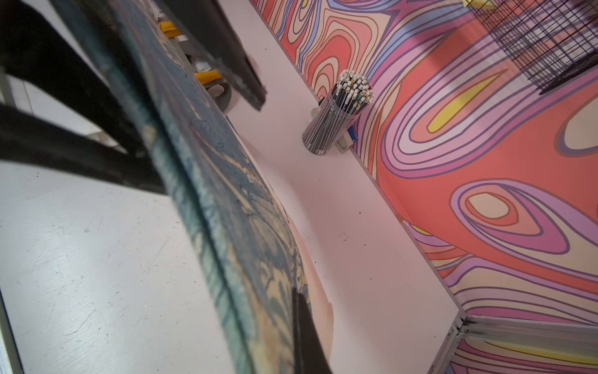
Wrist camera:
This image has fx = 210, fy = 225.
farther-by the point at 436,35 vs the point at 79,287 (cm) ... 10.7
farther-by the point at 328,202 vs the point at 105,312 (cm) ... 21.2
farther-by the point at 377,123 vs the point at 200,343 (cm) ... 23.7
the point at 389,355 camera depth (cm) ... 42.7
